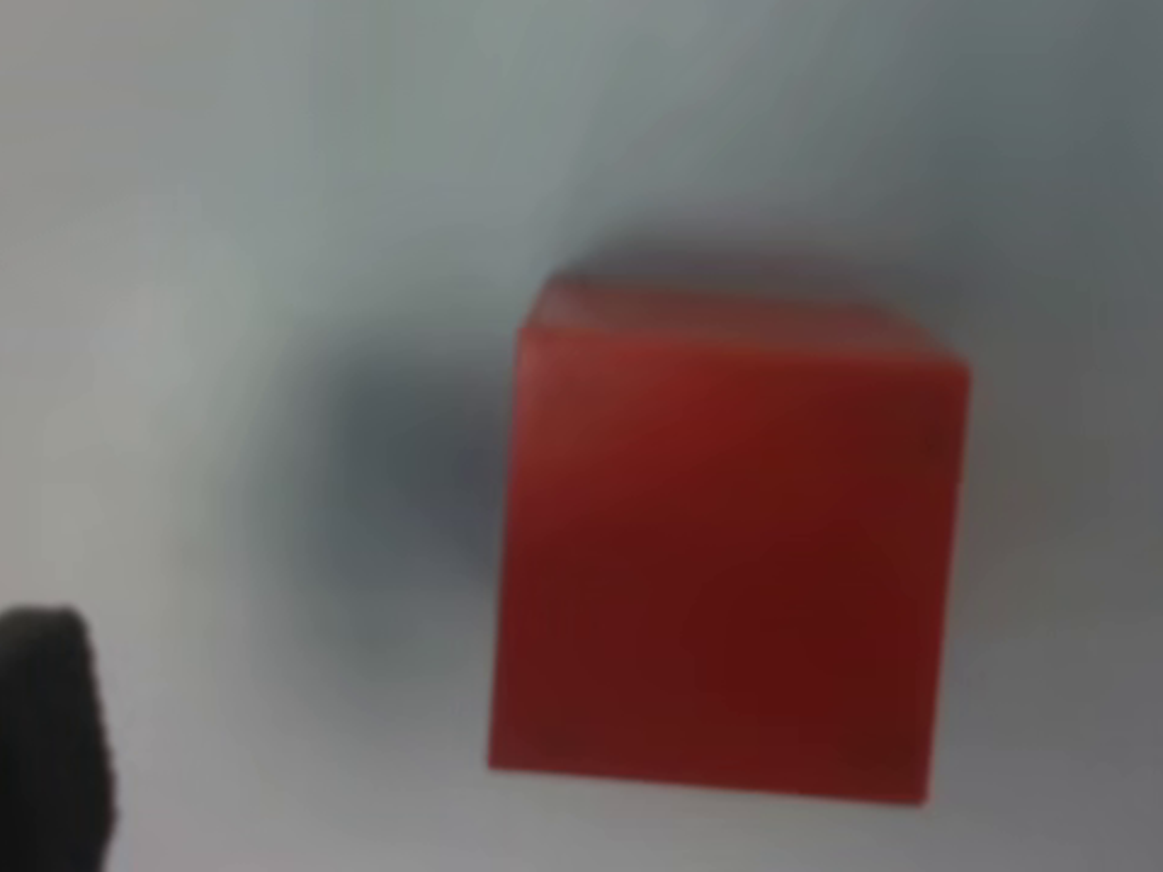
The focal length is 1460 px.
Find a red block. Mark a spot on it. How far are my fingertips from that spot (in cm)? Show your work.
Where the fingertips would meet: at (656, 673), depth ≈ 12.0 cm
Red block: at (727, 535), depth ≈ 13.2 cm
Ahead = object depth - fingertip depth = 13.2 - 12.0 = 1.2 cm
Right of the fingertips ≈ 0.7 cm
Down from the fingertips ≈ -0.9 cm
Straight-line distance = √(ahead² + right² + down²) = √(1.2² + 0.7² + (-0.9)²) = 1.7 cm
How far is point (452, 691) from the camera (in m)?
0.174
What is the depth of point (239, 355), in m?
0.172
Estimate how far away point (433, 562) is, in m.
0.173
